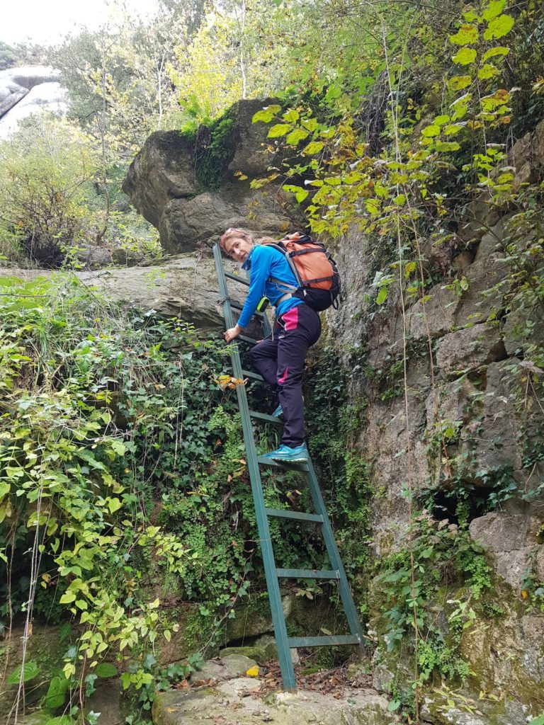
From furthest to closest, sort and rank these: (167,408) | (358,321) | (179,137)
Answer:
(179,137) → (358,321) → (167,408)

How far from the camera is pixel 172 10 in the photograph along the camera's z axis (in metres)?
17.6

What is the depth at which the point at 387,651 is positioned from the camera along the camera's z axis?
3.03 meters

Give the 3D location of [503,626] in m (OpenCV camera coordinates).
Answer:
(1.23, 1.40, 2.49)

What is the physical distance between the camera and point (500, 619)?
2520 millimetres

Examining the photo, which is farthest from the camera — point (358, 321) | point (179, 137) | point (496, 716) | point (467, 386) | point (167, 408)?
point (179, 137)

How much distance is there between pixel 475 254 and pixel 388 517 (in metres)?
2.07

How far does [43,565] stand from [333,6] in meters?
4.90

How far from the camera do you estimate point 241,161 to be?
21.3 feet

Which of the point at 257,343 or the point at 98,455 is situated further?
the point at 257,343

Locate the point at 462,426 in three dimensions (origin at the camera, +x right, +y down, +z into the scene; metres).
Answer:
(1.24, 0.42, 3.06)

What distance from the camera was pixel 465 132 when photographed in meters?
3.47

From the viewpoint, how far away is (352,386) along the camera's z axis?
4363 millimetres

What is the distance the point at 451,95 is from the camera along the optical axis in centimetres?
379

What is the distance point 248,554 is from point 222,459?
794 mm

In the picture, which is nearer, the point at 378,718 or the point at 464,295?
the point at 378,718

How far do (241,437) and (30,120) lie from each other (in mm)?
18739

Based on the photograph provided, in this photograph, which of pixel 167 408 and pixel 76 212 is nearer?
pixel 167 408

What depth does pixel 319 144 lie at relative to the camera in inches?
121

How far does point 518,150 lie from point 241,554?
3.62 meters

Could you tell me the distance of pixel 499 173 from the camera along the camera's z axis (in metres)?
3.12

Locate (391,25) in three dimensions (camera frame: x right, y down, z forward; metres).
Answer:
(1.02, -2.88, 4.02)

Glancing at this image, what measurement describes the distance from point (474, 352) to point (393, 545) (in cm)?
149
